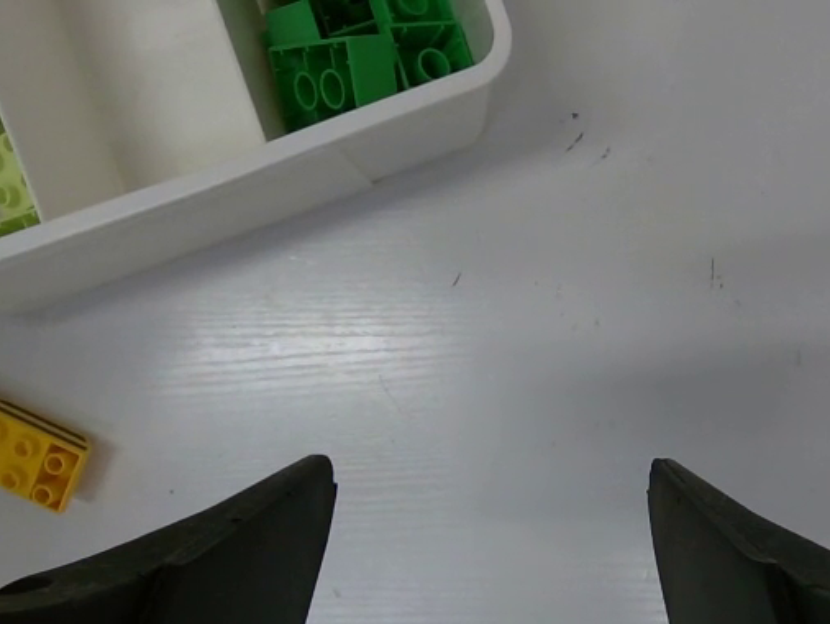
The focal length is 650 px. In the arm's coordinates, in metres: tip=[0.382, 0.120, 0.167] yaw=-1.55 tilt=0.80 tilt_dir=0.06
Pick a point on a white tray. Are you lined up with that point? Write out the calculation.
White tray: at (220, 184)
Going straight down, the gripper lands at: (517, 408)
Offset right in the picture ≈ -0.090 m
Offset up in the picture ≈ 0.080 m
Picture right, in the arm's axes = (cos(yaw), sin(yaw)) = (cos(-1.55), sin(-1.55)) = (0.021, -1.000)
Picture up, in the arm's axes = (-sin(yaw), cos(yaw)) = (1.000, 0.021)
Move = offset right × picture right + offset up × picture up = -0.090 × (0.021, -1.000) + 0.080 × (1.000, 0.021) = (0.078, 0.092) m
Target = tip + move = (0.382, 0.120) + (0.078, 0.092) = (0.460, 0.212) m
Distance to move = √(0.078² + 0.092²) = 0.121 m
Lined up (within 0.02 m)? 0.121 ≥ 0.02, so no
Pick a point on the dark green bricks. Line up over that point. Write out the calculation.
Dark green bricks: at (351, 58)
Going straight down, the gripper lands at: (517, 408)
Offset right in the picture ≈ -0.051 m
Offset up in the picture ≈ 0.124 m
Picture right, in the arm's axes = (cos(yaw), sin(yaw)) = (cos(-1.55), sin(-1.55)) = (0.021, -1.000)
Picture up, in the arm's axes = (-sin(yaw), cos(yaw)) = (1.000, 0.021)
Move = offset right × picture right + offset up × picture up = -0.051 × (0.021, -1.000) + 0.124 × (1.000, 0.021) = (0.123, 0.054) m
Target = tip + move = (0.382, 0.120) + (0.123, 0.054) = (0.505, 0.174) m
Distance to move = √(0.123² + 0.054²) = 0.134 m
Lined up already (within 0.02 m)? 0.134 ≥ 0.02, so no
